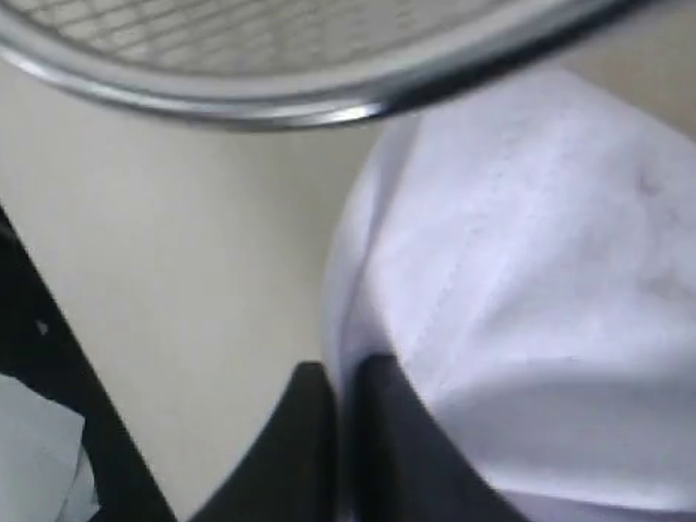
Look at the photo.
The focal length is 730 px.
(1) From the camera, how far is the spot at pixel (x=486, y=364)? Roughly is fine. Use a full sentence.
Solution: The spot at pixel (x=486, y=364) is at a depth of 0.14 m.
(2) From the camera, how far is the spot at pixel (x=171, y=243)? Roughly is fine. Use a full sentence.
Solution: The spot at pixel (x=171, y=243) is at a depth of 0.19 m.
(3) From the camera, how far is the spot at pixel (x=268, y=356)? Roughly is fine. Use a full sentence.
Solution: The spot at pixel (x=268, y=356) is at a depth of 0.18 m.
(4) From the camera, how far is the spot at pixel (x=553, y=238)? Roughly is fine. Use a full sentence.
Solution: The spot at pixel (x=553, y=238) is at a depth of 0.14 m.
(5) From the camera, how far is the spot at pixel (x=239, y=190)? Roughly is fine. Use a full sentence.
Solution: The spot at pixel (x=239, y=190) is at a depth of 0.17 m.
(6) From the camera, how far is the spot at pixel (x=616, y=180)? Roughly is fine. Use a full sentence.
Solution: The spot at pixel (x=616, y=180) is at a depth of 0.13 m.
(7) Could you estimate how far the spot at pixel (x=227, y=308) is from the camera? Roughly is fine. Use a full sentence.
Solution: The range from the camera to the spot at pixel (x=227, y=308) is 0.18 m.
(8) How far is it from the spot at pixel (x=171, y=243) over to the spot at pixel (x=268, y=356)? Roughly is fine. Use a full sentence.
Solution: The distance from the spot at pixel (x=171, y=243) to the spot at pixel (x=268, y=356) is 0.04 m.
